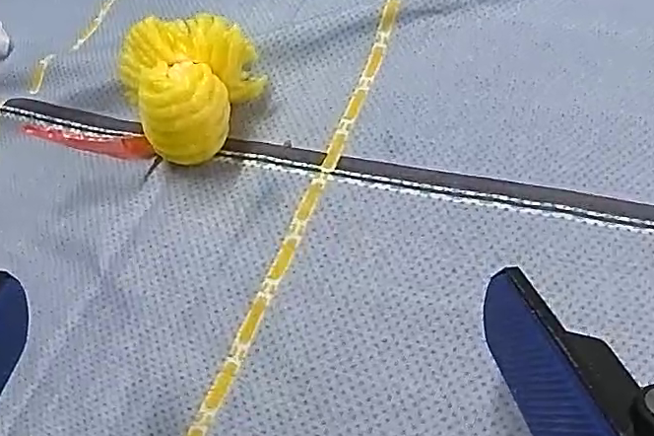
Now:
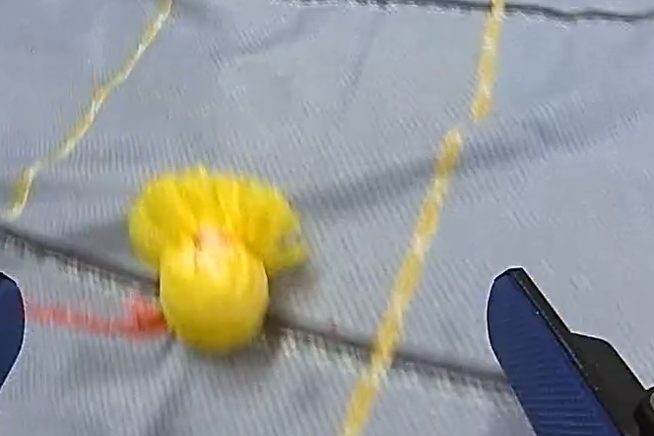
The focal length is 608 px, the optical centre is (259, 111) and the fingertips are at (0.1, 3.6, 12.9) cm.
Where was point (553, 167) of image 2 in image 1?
[486, 21]
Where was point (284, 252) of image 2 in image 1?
[246, 80]
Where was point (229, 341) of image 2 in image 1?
[199, 155]
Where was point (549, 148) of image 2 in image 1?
[482, 6]
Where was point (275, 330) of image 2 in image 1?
[239, 150]
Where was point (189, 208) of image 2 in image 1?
[167, 44]
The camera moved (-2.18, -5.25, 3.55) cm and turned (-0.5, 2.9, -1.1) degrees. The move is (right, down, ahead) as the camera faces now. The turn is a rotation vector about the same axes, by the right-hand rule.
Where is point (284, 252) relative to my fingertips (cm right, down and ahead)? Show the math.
In image 1: (246, 80)
Lens distortion: small
Corrected for the turn = (246, 80) rotated by (0.5, -2.9, 1.1) degrees = (216, 74)
Parallax in y = 74 - 252 = -178 px
Pixels from centre = 74 - 111 = -37 px
Depth = (focal length · move down - pixels from centre · move ahead) / parallax = (608 · (-5.25) - (-37) · 3.55) / (-178) = (-3192 - (-131.35)) / (-178) = -3060.65 / (-178) = 17.2 cm
Right of the camera = (x - centre x) · depth / focal length = (284 - 259) · 17.2 / 608 = 0.7 cm
Down from the camera = (y - centre y) · depth / focal length = (252 - 111) · 17.2 / 608 = 4.0 cm
Offset = (right, down, depth) - fingertips = (0.7, 4.0, 17.2) - (0.1, 3.6, 12.9) = (0.6, 0.4, 4.3) cm
Would the fingertips close on that exact spot? no
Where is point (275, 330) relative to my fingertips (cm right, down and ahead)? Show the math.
In image 1: (239, 150)
Lens distortion: small
Corrected for the turn = (239, 150) rotated by (0.5, -2.9, 1.1) degrees = (207, 144)
Parallax in y = 144 - 330 = -186 px
Pixels from centre = 144 - 111 = 33 px
Depth = (focal length · move down - pixels from centre · move ahead) / parallax = (608 · (-5.25) - 33 · 3.55) / (-186) = (-3192 - 117.15) / (-186) = -3309.15 / (-186) = 17.8 cm
Right of the camera ≈ 0.5 cm
Down from the camera ≈ 6.7 cm
Offset = (right, down, depth) - fingertips = (0.5, 6.7, 17.8) - (0.1, 3.6, 12.9) = (0.4, 3.1, 4.9) cm
Would the fingertips close on that exact spot? no
